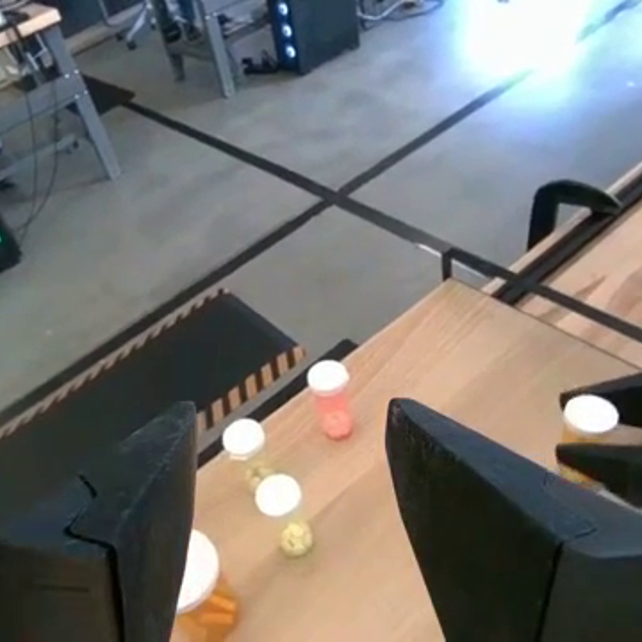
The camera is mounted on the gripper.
In which lateral direction, left or right, does the pink bottle sit relative to the gripper?
right

At what distance from the camera does the white cap near (202, 564) appear (mm)? Roughly is fine.
314

In the tool frame, what is the left/right and up/down move toward the white cap near (202, 564) (mm)? Roughly is fine. Use signs: + is right and down.
[-30, 173]

100mm forward along the gripper axis — would that still leave it short of the pink bottle?
yep

